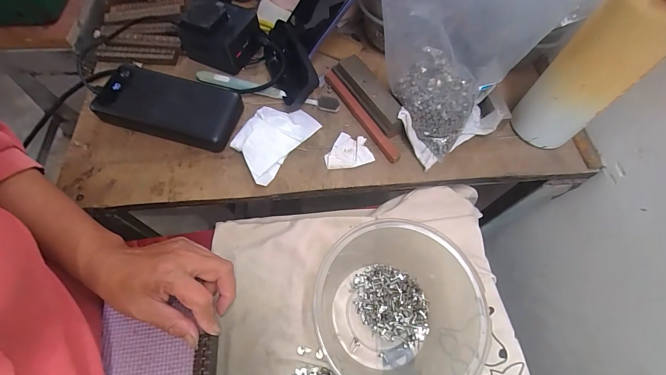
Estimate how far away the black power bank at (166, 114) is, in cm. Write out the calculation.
Edge pixels: (102, 89), (236, 125)
Actual size across the view ≈ 16.0 cm
Size in the image = √((236 - 102)² + (125 - 89)²) = 139 px
Focal length ≈ 320 px
Depth = focal length × actual size / size in the image = 320 × 16.0 / 139 = 36.8 cm
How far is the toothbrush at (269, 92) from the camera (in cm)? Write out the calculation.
Edge pixels: (195, 76), (340, 106)
Actual size across the view ≈ 18.2 cm
Size in the image = √((340 - 195)² + (106 - 76)²) = 148 px
Depth = focal length × actual size / size in the image = 320 × 18.2 / 148 = 39.4 cm
